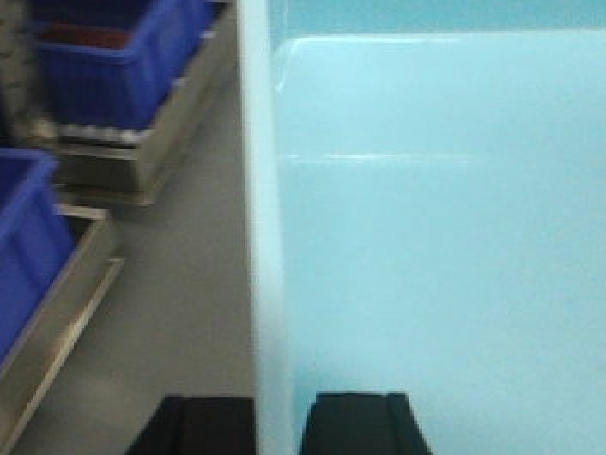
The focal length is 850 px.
Input: I'm trying to tell which is farther from the camera, the spot at (569, 224) or the spot at (67, 414).
Output: The spot at (67, 414)
Input: what's the real distance the spot at (390, 23) to the spot at (563, 260)
Output: Approximately 3.2 inches
Input: How far apart, point to point, are the spot at (67, 414) and the pale sky-blue bin at (546, 265)?
Output: Approximately 39.2 inches
